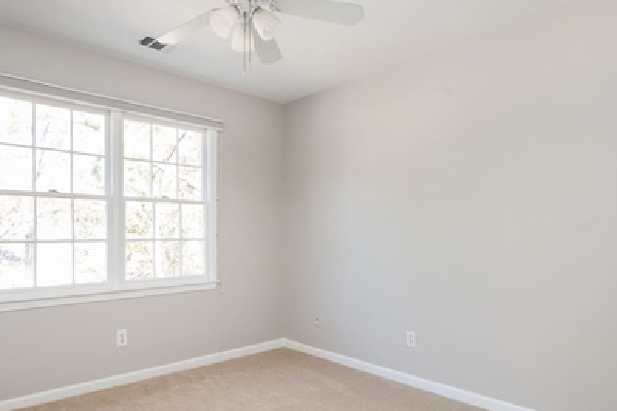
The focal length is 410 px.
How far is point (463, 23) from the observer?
2998 mm

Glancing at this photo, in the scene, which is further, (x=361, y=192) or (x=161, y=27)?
(x=361, y=192)

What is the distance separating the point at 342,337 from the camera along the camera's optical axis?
3848 millimetres

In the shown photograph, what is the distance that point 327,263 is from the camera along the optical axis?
4.04 m

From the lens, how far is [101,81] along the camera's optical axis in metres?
3.09

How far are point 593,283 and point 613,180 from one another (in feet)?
1.99

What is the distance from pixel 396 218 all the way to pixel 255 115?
176 centimetres

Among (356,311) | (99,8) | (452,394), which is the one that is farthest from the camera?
(356,311)

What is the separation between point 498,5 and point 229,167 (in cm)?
238

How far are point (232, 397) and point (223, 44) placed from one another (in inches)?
102

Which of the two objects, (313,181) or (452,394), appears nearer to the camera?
(452,394)

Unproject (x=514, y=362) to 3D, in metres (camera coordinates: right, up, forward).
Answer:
(1.34, -1.06, 2.91)

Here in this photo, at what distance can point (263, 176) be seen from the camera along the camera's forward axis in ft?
14.1

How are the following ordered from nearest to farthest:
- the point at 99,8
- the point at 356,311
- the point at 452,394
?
the point at 99,8, the point at 452,394, the point at 356,311

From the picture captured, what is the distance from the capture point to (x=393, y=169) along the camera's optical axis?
11.9ft

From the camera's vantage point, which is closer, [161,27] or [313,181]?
[161,27]

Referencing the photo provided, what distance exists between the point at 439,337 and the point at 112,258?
2.61 m

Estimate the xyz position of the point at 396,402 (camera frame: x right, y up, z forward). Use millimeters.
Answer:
(613, -1423, 2995)

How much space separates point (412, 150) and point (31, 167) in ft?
9.44

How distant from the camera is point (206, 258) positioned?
3.79 metres

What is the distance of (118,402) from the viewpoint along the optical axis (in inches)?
106

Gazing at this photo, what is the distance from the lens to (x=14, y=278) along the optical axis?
2.57 metres

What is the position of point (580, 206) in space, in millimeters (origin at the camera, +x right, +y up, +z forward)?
(1592, -21, 2748)
